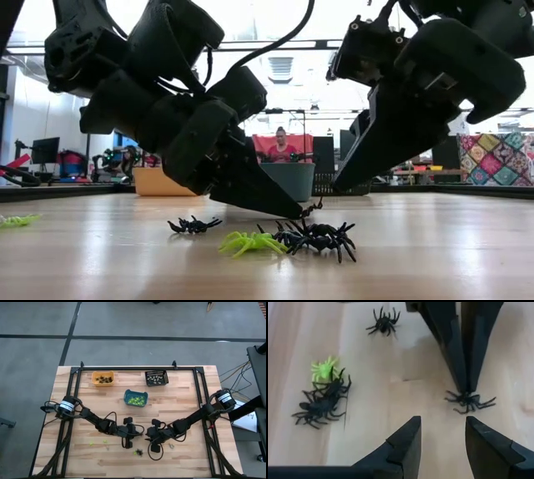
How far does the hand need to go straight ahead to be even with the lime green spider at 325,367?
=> Approximately 2.4 inches
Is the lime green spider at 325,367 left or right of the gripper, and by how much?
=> Left 3.8 inches
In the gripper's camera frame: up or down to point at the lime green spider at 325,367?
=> Up
